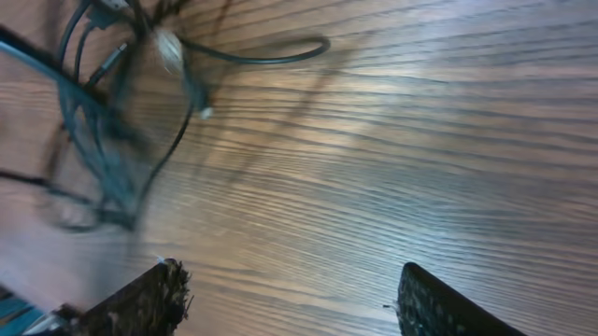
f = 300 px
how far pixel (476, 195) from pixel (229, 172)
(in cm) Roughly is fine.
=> About 17 cm
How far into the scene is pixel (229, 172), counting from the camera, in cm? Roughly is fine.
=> About 24 cm
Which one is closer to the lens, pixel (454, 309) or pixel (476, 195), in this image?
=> Pixel (454, 309)
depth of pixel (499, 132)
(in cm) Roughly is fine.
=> About 15 cm
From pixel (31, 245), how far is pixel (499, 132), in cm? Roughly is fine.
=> About 66 cm
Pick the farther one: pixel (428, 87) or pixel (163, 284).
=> Pixel (428, 87)
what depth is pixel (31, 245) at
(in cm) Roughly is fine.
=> About 50 cm
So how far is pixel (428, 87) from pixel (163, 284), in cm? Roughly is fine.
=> About 15 cm
